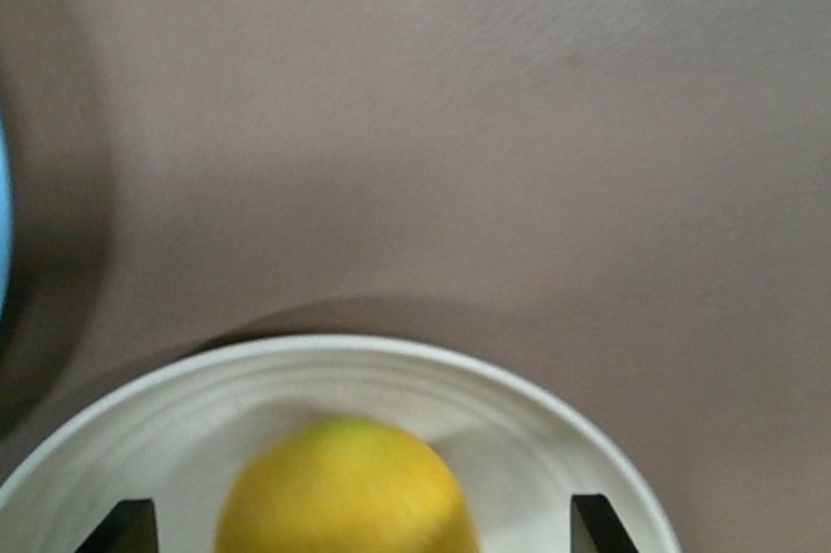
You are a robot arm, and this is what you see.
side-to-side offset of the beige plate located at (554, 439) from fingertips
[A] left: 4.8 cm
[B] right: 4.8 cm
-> [B] right: 4.8 cm
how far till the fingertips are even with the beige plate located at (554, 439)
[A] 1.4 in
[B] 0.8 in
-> [B] 0.8 in
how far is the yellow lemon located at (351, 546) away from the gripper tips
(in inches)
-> 0.4 in
